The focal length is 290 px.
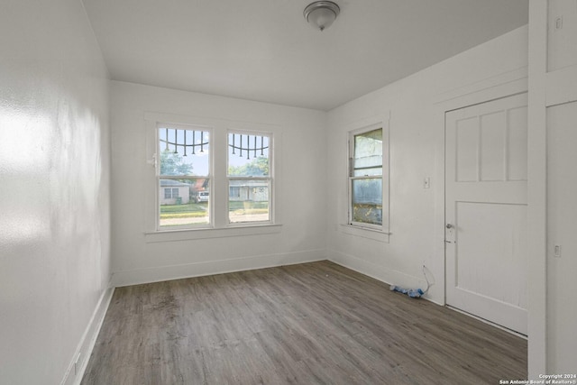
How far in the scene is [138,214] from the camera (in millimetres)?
4000

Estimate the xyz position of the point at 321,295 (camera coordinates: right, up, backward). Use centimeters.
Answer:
(41, -127, -358)

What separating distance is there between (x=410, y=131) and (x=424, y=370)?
8.71ft

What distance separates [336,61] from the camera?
10.8ft

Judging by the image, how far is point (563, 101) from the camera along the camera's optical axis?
5.54 ft

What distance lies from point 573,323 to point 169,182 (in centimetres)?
435

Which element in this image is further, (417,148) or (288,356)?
(417,148)

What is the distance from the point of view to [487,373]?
2064mm

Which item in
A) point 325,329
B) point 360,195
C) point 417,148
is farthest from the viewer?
point 360,195

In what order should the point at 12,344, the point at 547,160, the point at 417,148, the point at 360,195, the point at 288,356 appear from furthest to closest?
the point at 360,195 > the point at 417,148 > the point at 288,356 > the point at 547,160 > the point at 12,344

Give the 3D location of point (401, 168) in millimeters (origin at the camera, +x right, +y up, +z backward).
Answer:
(1488, 320, -3818)

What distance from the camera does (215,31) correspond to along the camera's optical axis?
2660mm

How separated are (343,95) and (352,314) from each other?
3117 mm

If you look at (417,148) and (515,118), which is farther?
(417,148)

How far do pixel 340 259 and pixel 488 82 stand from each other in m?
3.26

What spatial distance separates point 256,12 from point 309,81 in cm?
160

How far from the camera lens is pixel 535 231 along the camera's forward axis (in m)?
1.80

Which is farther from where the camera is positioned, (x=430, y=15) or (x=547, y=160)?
(x=430, y=15)

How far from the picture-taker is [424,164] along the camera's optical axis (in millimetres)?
3500

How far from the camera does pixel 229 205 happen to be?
462cm

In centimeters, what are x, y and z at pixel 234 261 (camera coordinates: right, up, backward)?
(-85, -108, -459)

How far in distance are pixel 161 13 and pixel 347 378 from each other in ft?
10.4

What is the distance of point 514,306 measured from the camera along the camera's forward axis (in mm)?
2656
